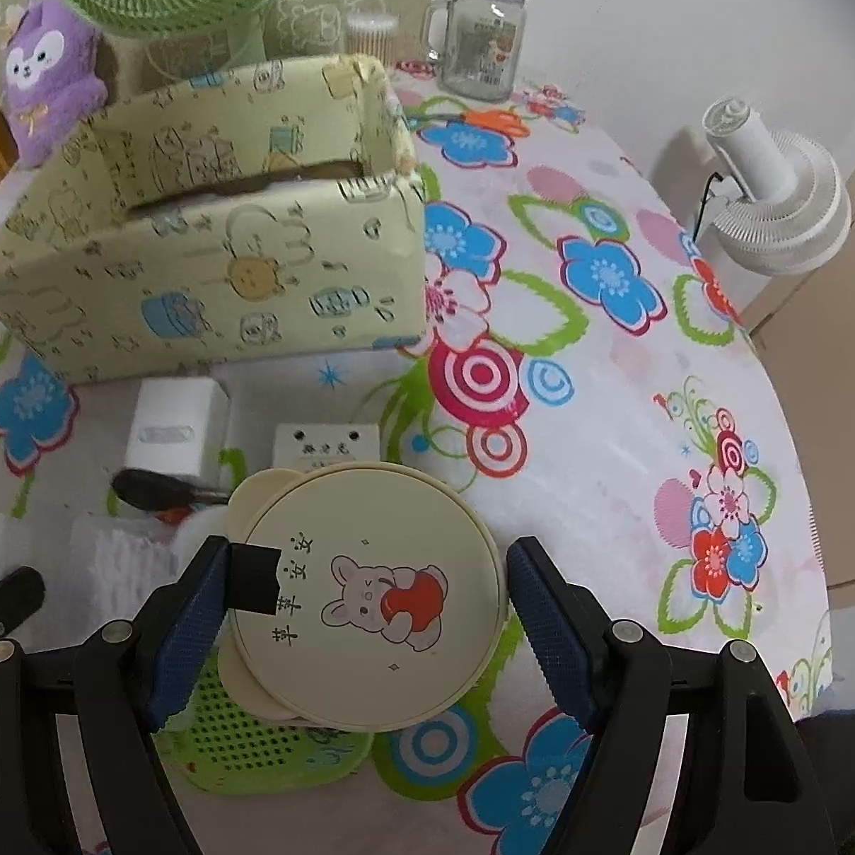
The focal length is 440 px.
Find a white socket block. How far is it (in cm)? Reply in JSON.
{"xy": [325, 444], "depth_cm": 17.7}
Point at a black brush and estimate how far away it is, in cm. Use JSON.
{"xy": [149, 490], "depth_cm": 17.1}
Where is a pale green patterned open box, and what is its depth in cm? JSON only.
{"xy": [206, 243], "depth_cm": 13.4}
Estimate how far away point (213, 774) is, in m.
0.130
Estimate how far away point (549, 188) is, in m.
0.280
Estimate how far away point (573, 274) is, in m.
0.242
